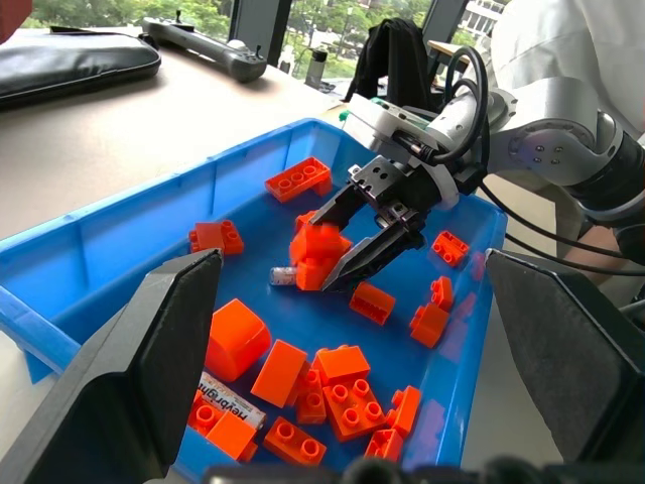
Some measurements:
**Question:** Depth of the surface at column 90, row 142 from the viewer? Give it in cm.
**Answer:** 36.9

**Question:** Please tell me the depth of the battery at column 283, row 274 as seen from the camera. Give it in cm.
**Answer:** 28.1

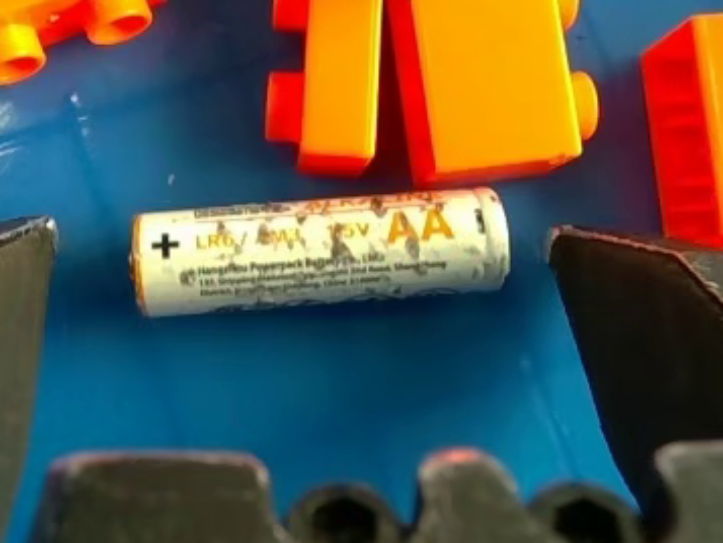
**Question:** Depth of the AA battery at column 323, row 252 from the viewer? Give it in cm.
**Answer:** 10.1

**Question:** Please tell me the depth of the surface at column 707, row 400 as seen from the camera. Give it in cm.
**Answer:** 7.8

